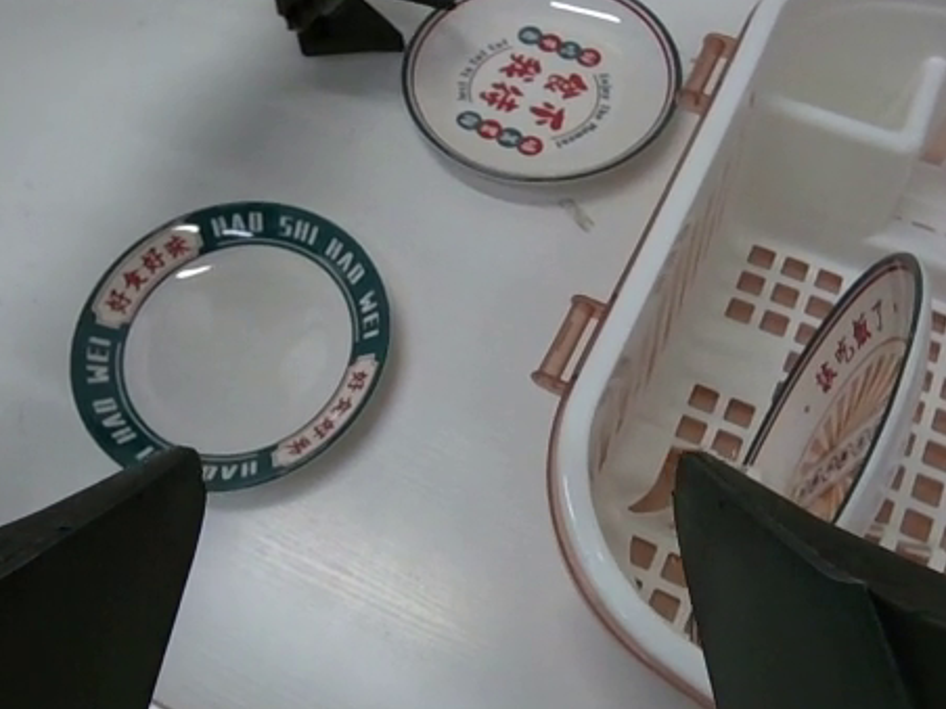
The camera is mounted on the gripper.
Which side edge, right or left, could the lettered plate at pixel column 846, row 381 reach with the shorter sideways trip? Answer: right
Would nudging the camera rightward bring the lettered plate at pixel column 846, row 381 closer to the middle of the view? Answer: yes
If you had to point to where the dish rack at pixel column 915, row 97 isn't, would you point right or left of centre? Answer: left
